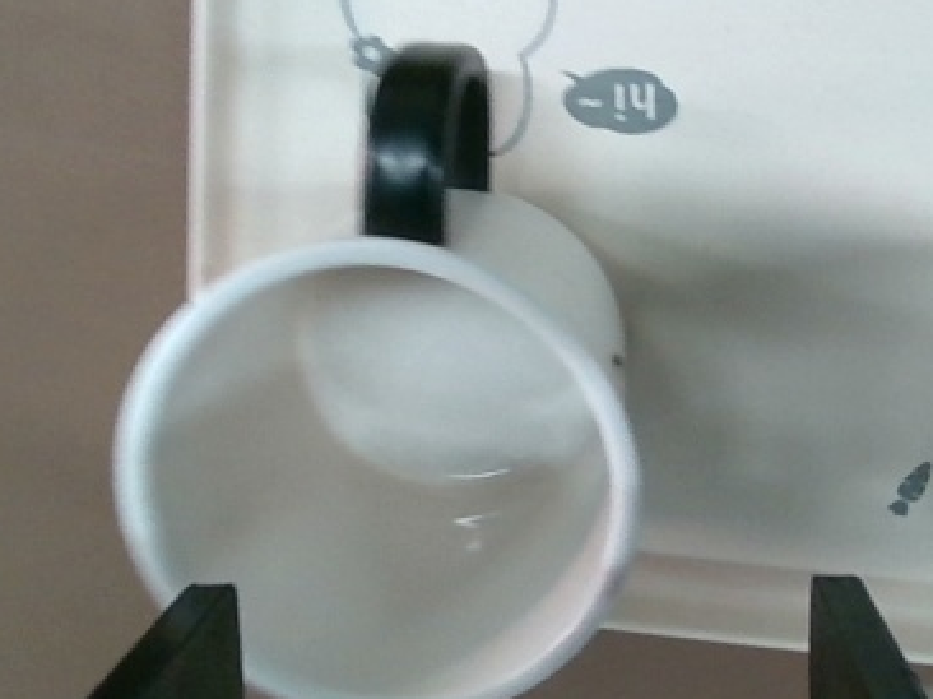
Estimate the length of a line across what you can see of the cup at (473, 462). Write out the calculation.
Physical size ≈ 8.8 cm
Edges: (245, 266), (616, 586)
Apparent size = √((616 - 245)² + (586 - 266)²) = 490 px
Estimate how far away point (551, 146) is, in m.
0.25
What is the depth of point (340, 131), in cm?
24.9
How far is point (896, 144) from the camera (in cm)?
24.5
